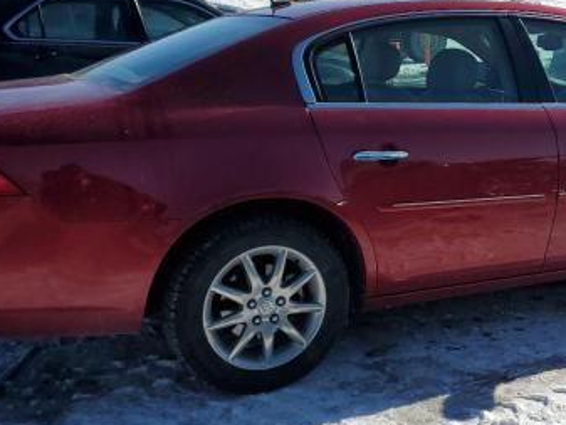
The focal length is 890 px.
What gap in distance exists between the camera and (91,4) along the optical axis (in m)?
7.70

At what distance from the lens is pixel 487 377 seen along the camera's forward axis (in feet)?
12.1

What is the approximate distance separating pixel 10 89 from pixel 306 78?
1.26 m

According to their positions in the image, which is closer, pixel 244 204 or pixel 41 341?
pixel 244 204

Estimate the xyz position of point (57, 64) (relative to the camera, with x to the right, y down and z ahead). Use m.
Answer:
(-1.80, -1.19, 7.40)

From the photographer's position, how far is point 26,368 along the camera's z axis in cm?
394

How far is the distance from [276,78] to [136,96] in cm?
55

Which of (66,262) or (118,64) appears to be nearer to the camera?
(66,262)

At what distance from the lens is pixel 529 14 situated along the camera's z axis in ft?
13.5

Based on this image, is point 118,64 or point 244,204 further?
point 118,64

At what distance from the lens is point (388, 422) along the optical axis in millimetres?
3348

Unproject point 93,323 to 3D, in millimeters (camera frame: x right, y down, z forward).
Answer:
(-702, 414, 3406)

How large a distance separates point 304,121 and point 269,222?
1.39ft

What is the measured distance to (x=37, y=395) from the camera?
3684mm

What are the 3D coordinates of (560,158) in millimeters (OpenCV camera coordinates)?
(1244, -243, 3885)

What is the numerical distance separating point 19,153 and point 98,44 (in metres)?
4.60

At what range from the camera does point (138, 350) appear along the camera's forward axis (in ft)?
13.4

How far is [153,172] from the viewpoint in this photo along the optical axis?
3323mm

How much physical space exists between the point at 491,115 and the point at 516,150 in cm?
19

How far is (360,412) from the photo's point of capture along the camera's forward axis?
3.45 meters

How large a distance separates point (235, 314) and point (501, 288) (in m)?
1.26
